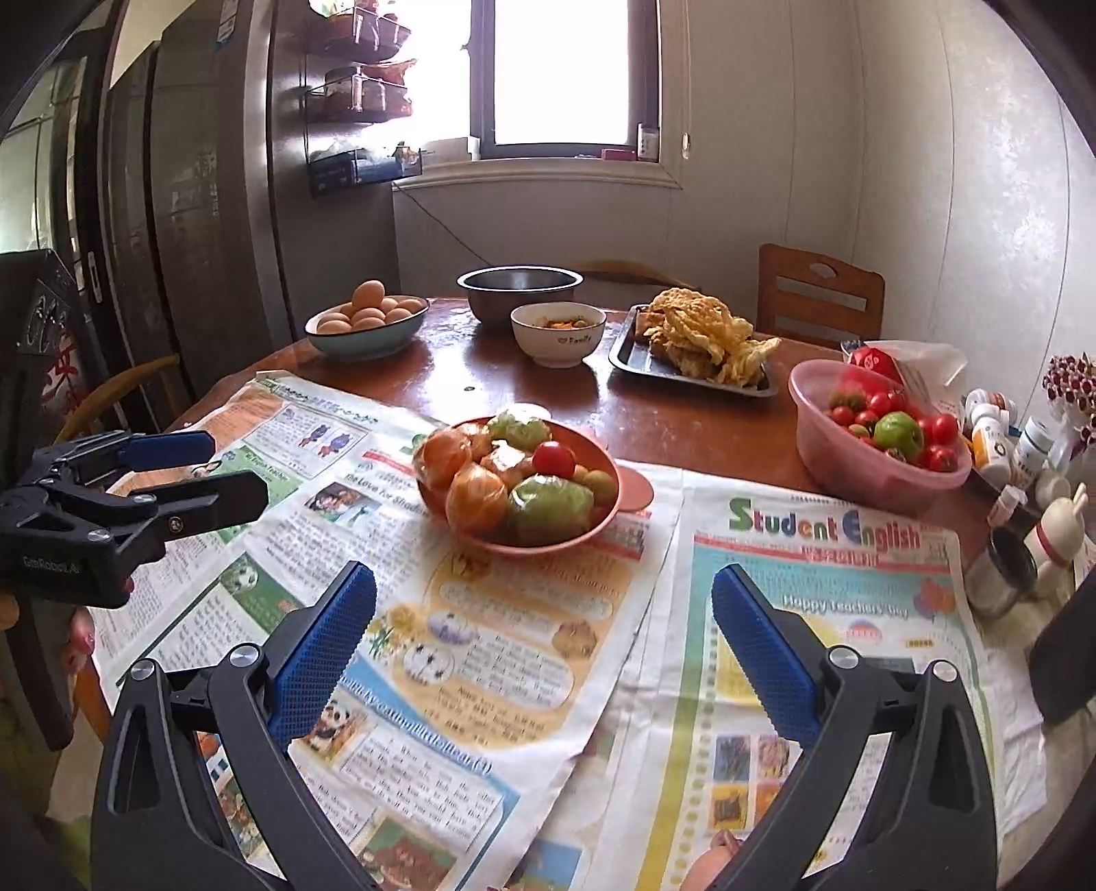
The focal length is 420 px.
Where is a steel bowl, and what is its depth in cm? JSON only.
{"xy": [496, 292], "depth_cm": 53.8}
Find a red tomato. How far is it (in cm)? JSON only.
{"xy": [553, 459], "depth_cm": 27.8}
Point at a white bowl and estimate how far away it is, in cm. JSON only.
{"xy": [553, 347], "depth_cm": 46.3}
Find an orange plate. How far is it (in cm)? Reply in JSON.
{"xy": [633, 486], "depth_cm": 28.3}
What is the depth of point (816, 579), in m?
0.238
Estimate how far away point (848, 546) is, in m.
0.252
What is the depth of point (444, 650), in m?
0.207
